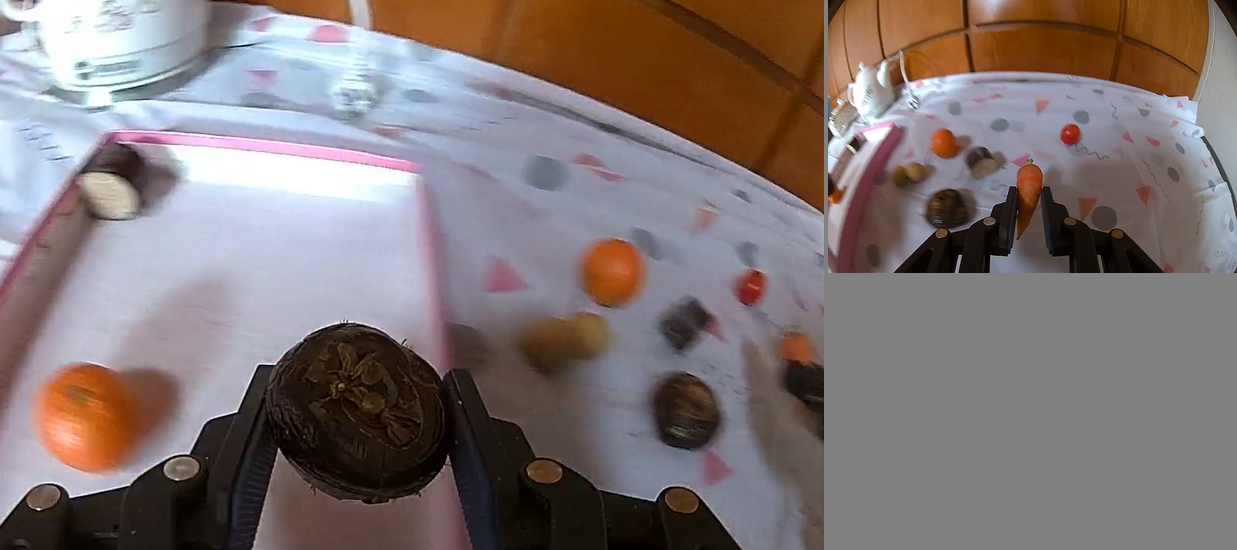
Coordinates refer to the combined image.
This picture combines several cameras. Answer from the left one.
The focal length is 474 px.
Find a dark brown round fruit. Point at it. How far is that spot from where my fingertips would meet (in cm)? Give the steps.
Where the fingertips would meet: at (359, 376), depth ≈ 13.1 cm
Dark brown round fruit: at (355, 421), depth ≈ 9.3 cm
Ahead = object depth − fingertip depth = 9.3 − 13.1 = -3.8 cm
Right of the fingertips ≈ -0.1 cm
Down from the fingertips ≈ 0.0 cm
Straight-line distance = √(ahead² + right² + down²) = √((-3.8)² + (-0.1)² + 0.0²) = 3.8 cm
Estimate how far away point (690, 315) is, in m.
0.24
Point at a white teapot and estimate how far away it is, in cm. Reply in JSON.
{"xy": [118, 25], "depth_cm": 29.3}
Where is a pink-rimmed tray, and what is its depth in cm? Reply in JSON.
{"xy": [427, 248], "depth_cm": 22.4}
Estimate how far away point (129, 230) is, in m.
0.23
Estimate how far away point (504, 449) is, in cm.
8.6
